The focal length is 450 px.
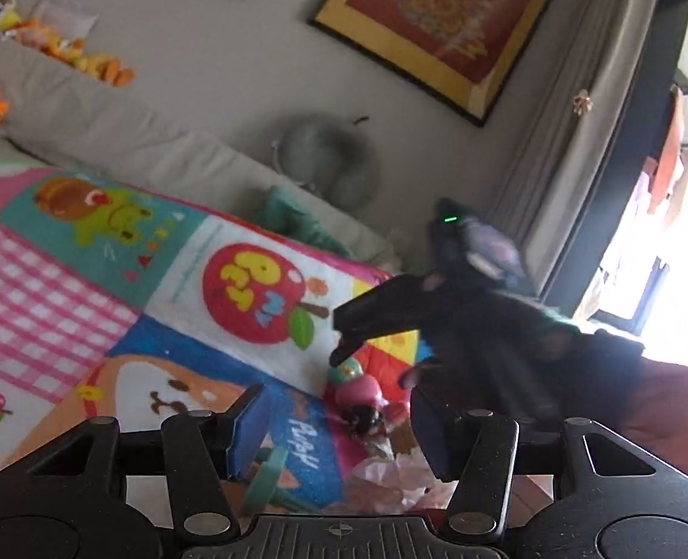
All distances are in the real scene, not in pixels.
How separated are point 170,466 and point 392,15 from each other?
1.580m

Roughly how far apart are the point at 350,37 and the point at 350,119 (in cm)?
29.2

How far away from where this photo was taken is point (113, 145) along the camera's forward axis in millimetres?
1074

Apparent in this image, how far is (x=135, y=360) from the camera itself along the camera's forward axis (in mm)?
316

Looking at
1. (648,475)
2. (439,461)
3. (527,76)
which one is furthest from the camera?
(527,76)

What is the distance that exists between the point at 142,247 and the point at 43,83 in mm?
1070

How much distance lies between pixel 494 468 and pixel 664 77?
1.673 metres

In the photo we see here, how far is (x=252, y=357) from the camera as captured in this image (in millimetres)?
440

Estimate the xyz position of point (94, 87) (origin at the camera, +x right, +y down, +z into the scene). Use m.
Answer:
(-0.727, -0.563, 1.080)

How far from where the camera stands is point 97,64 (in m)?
1.146

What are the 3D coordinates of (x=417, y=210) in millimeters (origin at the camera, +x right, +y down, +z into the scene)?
(241, -224, 1447)

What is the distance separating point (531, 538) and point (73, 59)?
159.0cm

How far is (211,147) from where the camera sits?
3.760ft

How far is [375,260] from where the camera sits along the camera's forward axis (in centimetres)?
120.3

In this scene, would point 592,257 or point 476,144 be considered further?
point 476,144

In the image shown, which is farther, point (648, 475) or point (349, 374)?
point (349, 374)

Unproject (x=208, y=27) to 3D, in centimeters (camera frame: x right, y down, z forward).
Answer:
(-44.8, -83.9, 127.8)

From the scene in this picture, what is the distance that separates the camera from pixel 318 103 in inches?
53.61

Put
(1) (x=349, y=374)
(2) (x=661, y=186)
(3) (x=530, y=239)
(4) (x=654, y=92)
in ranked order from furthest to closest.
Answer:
(2) (x=661, y=186) > (4) (x=654, y=92) > (3) (x=530, y=239) > (1) (x=349, y=374)

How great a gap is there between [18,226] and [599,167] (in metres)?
1.220

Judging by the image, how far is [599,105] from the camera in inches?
39.02

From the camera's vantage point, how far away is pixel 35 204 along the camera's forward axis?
1.294 feet
